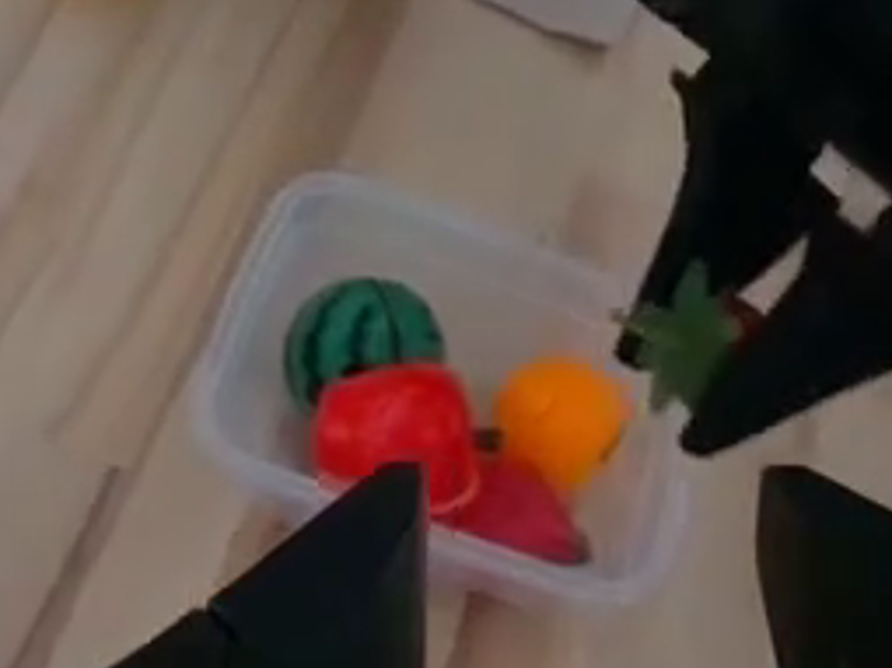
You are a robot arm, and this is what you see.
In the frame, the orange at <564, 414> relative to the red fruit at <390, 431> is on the right.
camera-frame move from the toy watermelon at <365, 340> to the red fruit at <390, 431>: 12 mm to the right, 30 mm down and 37 mm back
